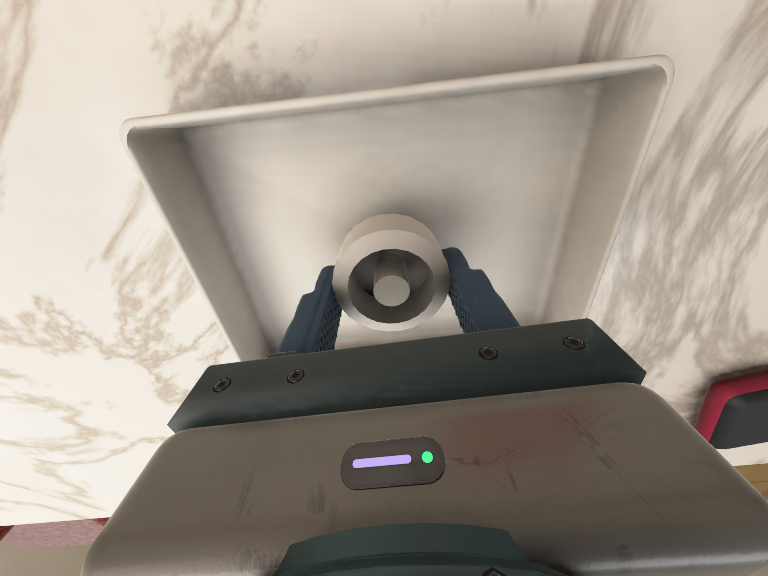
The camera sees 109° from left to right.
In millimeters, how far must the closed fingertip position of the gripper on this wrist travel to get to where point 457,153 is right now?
81

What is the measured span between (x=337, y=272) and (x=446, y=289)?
0.056 meters

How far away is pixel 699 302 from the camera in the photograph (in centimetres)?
22.6

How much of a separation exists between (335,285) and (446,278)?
0.056m

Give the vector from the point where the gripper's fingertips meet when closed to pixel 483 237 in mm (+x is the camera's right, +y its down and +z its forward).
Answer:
(65, -26, 28)

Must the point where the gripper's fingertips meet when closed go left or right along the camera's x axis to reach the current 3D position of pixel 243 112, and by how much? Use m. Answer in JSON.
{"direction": "left", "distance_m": 0.064}

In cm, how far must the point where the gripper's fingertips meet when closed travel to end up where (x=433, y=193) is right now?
5.9

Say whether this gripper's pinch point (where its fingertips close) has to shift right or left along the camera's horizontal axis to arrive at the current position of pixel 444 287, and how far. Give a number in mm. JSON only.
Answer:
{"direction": "right", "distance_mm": 26}

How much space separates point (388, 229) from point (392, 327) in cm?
5.6

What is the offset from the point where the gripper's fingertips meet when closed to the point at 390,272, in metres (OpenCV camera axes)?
(-0.001, 0.002, -0.030)

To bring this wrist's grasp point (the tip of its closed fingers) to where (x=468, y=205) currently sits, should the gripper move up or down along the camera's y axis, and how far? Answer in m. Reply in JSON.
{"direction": "up", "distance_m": 0.044}

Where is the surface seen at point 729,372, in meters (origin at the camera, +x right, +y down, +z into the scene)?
(0.341, 0.083, 0.270)

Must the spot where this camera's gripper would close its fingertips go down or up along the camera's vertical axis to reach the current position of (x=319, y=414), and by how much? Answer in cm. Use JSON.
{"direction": "down", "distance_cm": 4.0}

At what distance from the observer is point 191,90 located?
15.0cm

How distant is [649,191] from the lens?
0.588ft

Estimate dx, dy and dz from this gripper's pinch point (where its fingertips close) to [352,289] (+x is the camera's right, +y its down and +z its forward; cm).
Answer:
(-2.1, 1.1, -1.4)

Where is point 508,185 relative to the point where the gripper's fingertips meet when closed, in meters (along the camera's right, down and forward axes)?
(0.075, -0.055, 0.010)

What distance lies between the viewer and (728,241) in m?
0.198

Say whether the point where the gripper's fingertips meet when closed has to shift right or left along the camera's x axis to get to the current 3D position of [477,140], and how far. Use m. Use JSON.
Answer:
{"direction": "right", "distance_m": 0.050}

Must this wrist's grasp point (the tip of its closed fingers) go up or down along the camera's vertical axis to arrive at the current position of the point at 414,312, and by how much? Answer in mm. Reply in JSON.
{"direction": "down", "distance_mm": 23}
